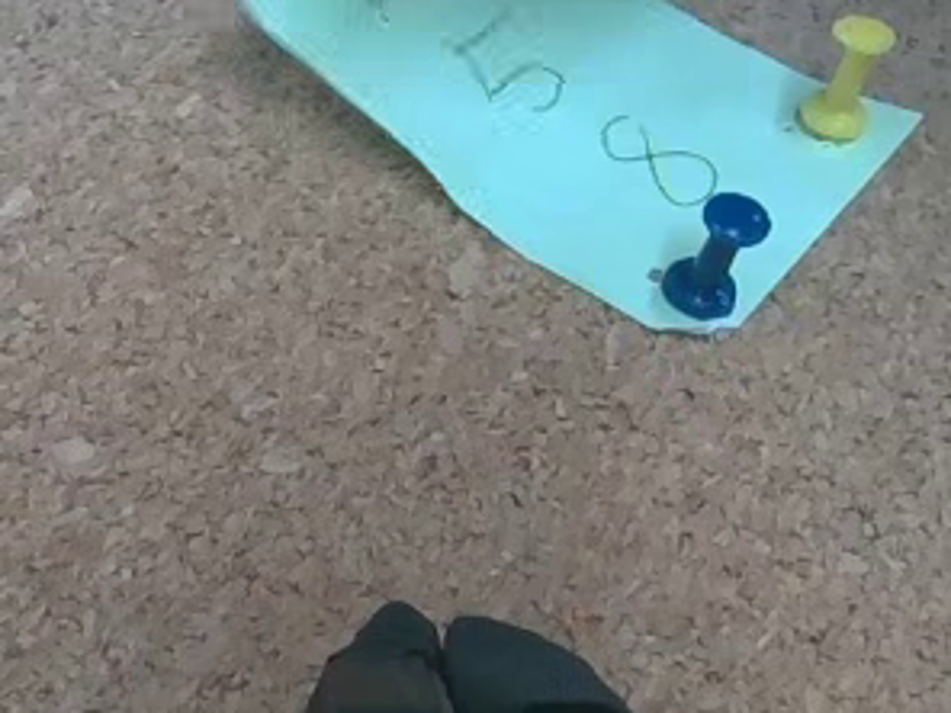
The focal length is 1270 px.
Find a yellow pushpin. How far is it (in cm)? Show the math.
Location: (833, 114)
Endpoints: (824, 137), (873, 21)
Size in pixels = √((873 − 824)² + (137 − 21)²) = 126 px
Physical size ≈ 1.4 cm
Distance = focal length × physical size ÷ size in pixels = 1270 × 1.4 ÷ 126 = 14.1 cm
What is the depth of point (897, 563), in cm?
11.6
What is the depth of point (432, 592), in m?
0.111
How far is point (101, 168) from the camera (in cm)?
14.2
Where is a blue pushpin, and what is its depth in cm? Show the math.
Location: (698, 287)
Endpoints: (688, 312), (745, 197)
Size in pixels = √((745 − 688)² + (312 − 197)²) = 128 px
Physical size ≈ 1.3 cm
Distance = focal length × physical size ÷ size in pixels = 1270 × 1.3 ÷ 128 = 12.9 cm
